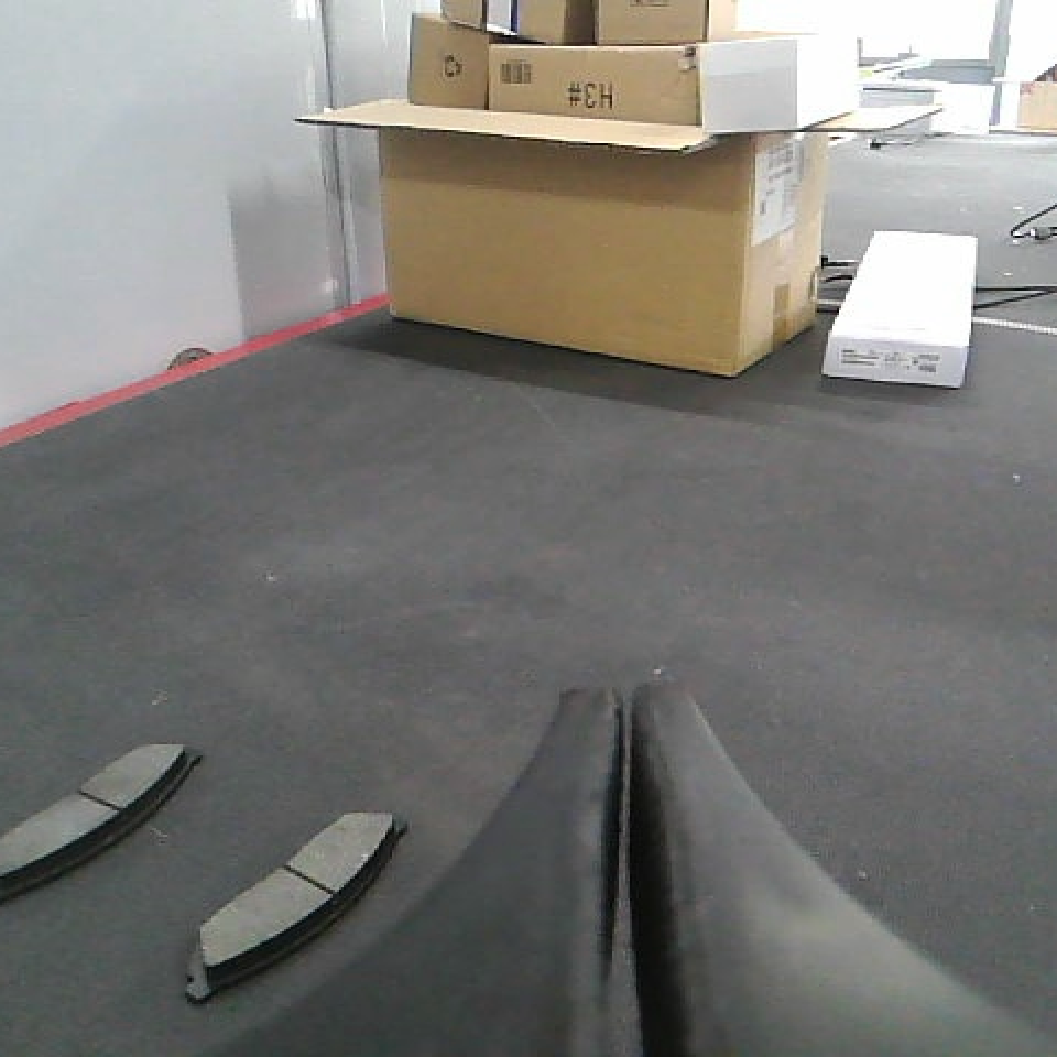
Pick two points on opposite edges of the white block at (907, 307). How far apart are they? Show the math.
Actual span ≈ 13.5 cm
Edge pixels: (844, 302), (970, 312)
Span in the image = √((970 − 844)² + (312 − 302)²) = 126 px
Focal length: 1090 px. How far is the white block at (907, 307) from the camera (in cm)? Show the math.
Distance from the camera = focal length × actual span / span in the image = 1090 × 13.5 / 126 = 116.8 cm
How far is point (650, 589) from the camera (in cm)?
73.4
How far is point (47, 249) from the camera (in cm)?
101.6
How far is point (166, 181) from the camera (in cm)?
113.0
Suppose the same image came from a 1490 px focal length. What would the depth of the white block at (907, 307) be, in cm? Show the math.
Distance from the camera = focal length × actual span / span in the image = 1490 × 13.5 / 126 = 159.6 cm
